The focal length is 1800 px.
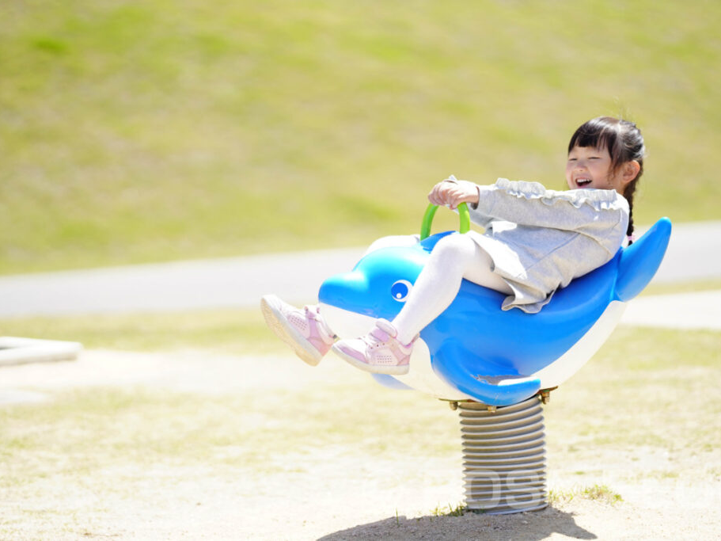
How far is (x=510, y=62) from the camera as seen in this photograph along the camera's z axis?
5564 centimetres

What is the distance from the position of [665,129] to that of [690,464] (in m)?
45.6

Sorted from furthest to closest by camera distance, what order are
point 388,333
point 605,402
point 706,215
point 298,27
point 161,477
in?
1. point 298,27
2. point 706,215
3. point 605,402
4. point 161,477
5. point 388,333

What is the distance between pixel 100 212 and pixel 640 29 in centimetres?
2870

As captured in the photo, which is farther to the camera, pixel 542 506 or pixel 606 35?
pixel 606 35

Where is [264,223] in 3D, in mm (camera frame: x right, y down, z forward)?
(-2115, -1031, 39742)

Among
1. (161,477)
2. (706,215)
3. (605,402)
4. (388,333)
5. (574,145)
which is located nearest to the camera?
(388,333)

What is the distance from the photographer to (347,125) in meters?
48.0

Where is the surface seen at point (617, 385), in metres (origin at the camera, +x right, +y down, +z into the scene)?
(1.82, 0.81, 12.71)

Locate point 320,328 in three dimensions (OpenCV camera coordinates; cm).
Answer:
(-14, 21, 642)

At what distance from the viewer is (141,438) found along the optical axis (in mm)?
10693

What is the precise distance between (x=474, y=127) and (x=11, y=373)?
3622 centimetres

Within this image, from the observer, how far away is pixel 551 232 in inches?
251

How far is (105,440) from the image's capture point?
34.7 ft

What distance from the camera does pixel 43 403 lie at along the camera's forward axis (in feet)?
40.2

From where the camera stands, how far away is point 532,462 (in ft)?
22.6

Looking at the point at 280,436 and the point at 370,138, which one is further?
the point at 370,138

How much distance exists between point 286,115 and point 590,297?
137 ft

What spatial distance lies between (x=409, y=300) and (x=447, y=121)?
144 ft

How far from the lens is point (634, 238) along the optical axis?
7392mm

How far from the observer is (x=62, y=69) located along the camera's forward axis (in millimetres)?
46923

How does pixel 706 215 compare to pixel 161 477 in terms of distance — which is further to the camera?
pixel 706 215

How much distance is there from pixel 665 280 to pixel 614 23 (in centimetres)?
3805
